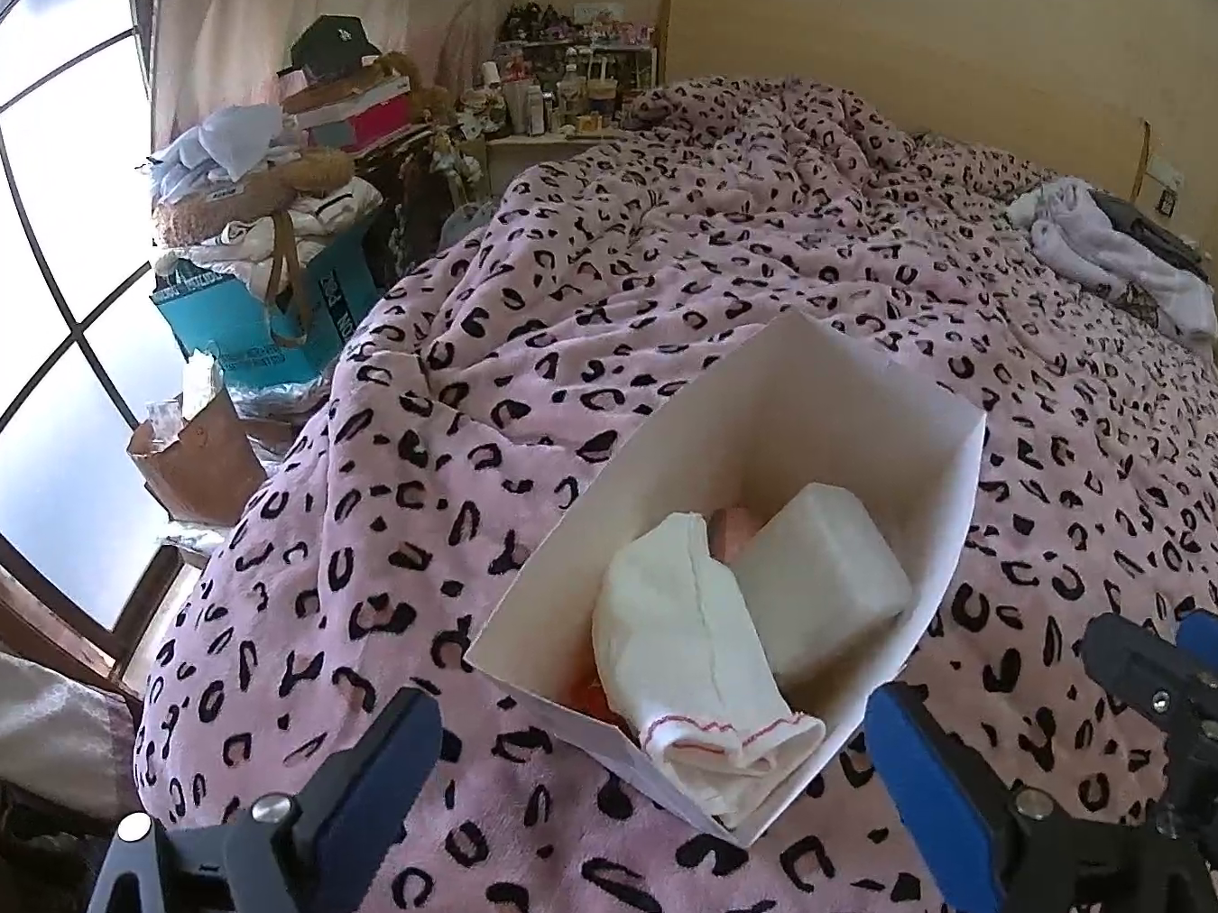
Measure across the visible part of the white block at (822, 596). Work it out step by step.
Real span: about 6.2 cm
Opposite edges: (771, 518), (854, 645)
Span in pixels = sqrt((854 - 771)^2 + (645 - 518)^2) = 152 px
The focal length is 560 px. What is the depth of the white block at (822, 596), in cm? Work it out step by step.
Distance = focal length * real span / span in pixels = 560 * 6.2 / 152 = 22.8 cm
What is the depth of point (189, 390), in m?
0.774
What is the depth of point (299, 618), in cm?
36.6
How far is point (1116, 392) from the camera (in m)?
0.549
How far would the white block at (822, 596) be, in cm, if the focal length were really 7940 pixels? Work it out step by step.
Distance = focal length * real span / span in pixels = 7940 * 6.2 / 152 = 323.9 cm
